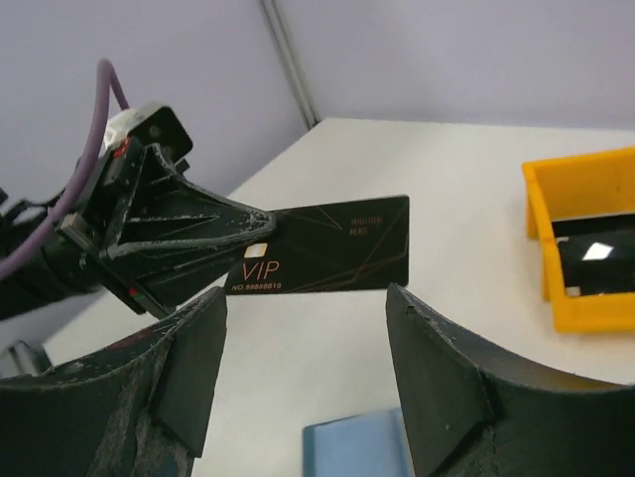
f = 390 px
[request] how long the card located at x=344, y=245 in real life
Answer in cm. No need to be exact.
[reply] ~8cm.
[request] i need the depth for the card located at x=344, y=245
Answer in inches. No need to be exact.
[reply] ~7in.
